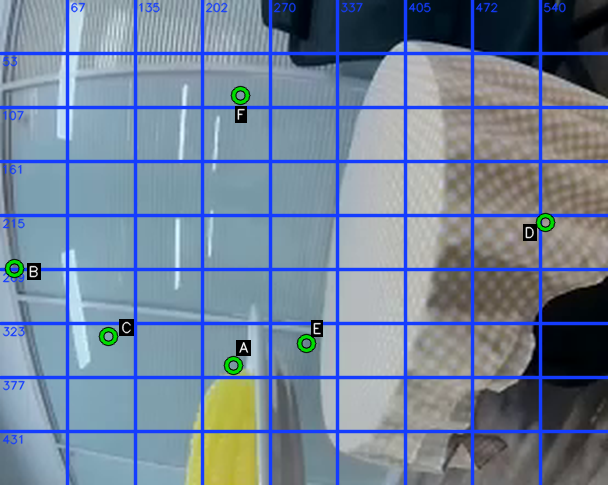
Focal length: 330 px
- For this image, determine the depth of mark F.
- 1.33 m
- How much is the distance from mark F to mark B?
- 1.37 m
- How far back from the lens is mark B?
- 1.37 m
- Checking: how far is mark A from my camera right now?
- 1.51 m
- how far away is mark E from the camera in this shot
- 1.51 m
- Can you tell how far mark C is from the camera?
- 1.46 m
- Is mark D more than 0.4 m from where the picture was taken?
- no
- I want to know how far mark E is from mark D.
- 1.32 m
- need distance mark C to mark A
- 0.66 m
